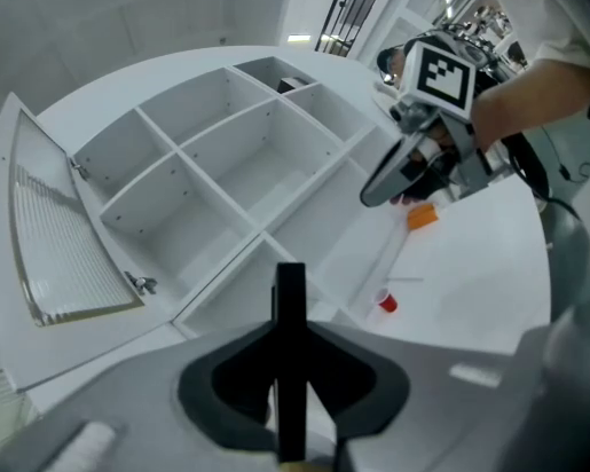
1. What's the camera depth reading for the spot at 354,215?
76.9 cm
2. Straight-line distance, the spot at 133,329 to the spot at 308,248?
57.7 cm
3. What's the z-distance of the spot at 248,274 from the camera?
56.1 cm
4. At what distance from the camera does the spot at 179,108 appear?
51.3 cm
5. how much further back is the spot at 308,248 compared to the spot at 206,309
17.9 cm
